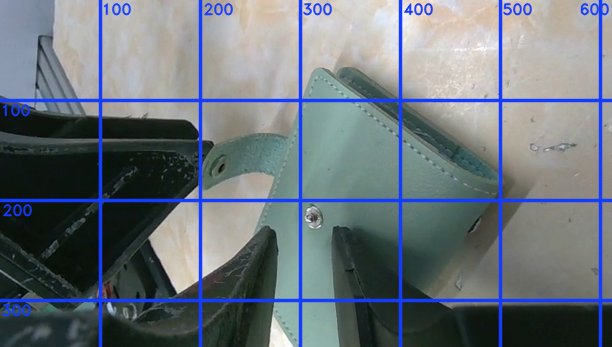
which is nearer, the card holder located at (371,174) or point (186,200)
The card holder located at (371,174).
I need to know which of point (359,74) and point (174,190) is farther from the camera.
Point (174,190).
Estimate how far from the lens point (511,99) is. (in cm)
11.7 centimeters.
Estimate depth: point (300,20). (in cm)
18.0 centimeters.
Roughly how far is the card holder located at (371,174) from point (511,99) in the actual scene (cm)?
4.8 centimeters.
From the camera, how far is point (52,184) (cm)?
15.7 centimeters.
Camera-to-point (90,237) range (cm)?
16.6 centimeters.
